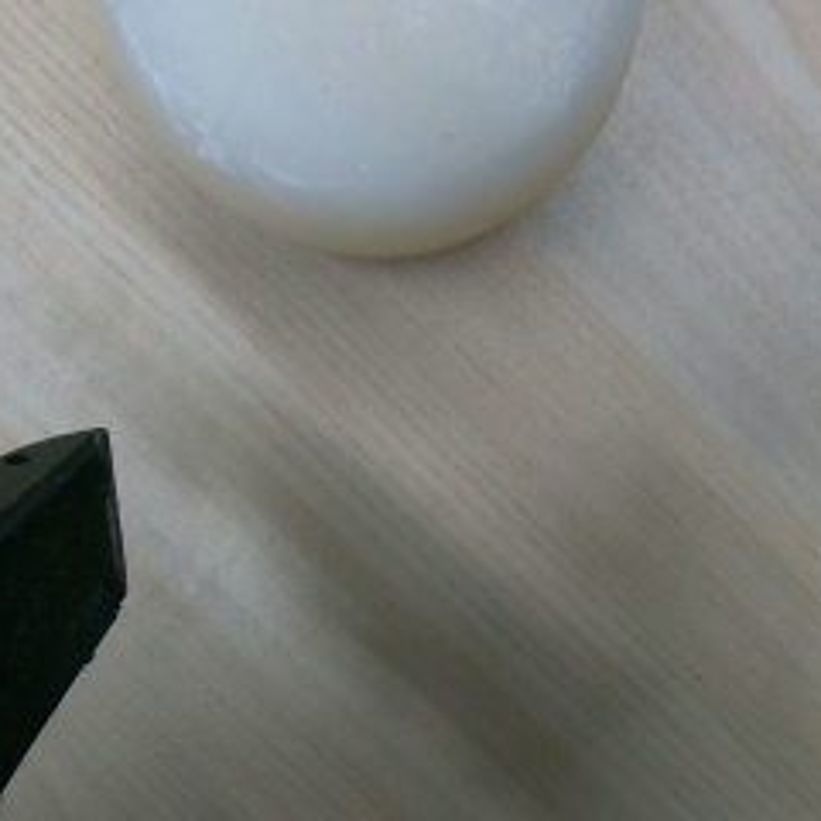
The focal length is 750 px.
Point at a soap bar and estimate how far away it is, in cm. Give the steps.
Pixel: (374, 104)
Endpoints: (155, 129), (596, 129)
Size in pixels = 596 − 155 = 441 px
Actual size ≈ 5.1 cm
Depth = focal length × actual size ÷ size in pixels = 750 × 5.1 ÷ 441 = 8.7 cm
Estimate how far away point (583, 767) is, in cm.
13.1
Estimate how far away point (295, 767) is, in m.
0.131
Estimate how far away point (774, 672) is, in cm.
12.9
